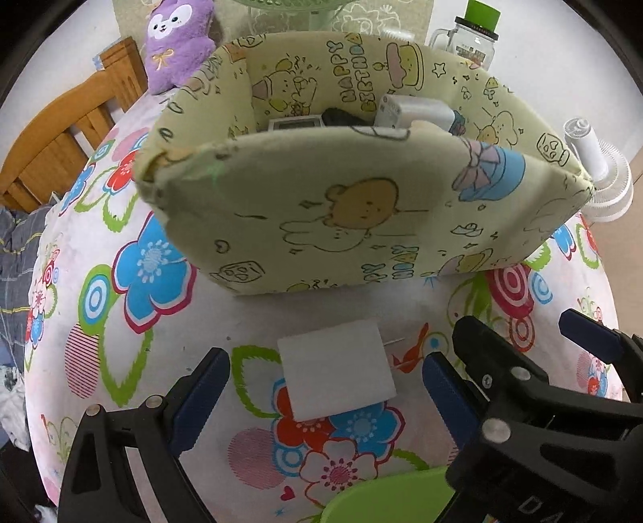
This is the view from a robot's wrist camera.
From where the camera is, is the pale yellow cartoon-print fabric box at (361, 225) the more distant one compared to the white square charger block at (336, 369)? no
Verify: the surface at (439, 361) has smaller depth from the camera than the surface at (167, 344). yes
Which sits closer to the camera, the surface at (293, 213) or the surface at (343, 376), in this frame? Tell me briefly. The surface at (293, 213) is in front.
Of the surface at (492, 243) and the surface at (277, 228), which has the smaller depth? Tell me briefly. The surface at (277, 228) is closer to the camera.
How much distance separates the camera from the surface at (217, 268)? Tell me briefly. I'd estimate 91 mm.
